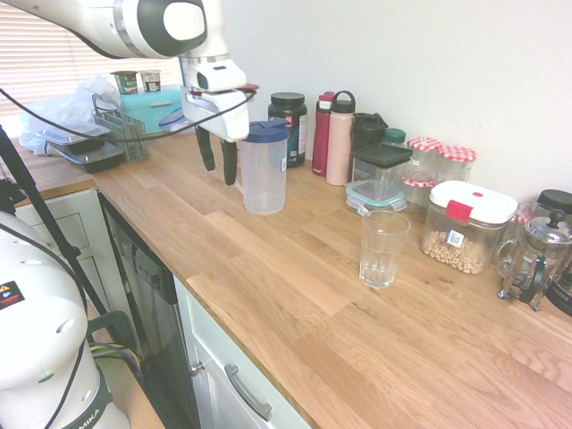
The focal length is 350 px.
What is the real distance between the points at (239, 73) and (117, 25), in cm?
17.5
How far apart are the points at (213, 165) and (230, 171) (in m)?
0.094
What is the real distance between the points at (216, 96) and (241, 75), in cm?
5.4
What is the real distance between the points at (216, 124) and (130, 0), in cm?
20.2
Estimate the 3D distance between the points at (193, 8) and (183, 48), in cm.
5.3
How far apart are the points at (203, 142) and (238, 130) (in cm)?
15.1
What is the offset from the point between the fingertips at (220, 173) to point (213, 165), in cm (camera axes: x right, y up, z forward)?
-2.0, 2.0, 2.9
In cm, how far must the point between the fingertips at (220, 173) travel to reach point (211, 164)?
4.0
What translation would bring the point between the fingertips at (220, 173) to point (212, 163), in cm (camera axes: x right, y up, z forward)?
-2.1, 2.5, 2.5
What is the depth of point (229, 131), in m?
0.556
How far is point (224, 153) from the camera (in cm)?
61.3
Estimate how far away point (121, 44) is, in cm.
48.3
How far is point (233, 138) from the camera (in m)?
0.568
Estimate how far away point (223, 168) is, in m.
0.640
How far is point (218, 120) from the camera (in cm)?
57.2
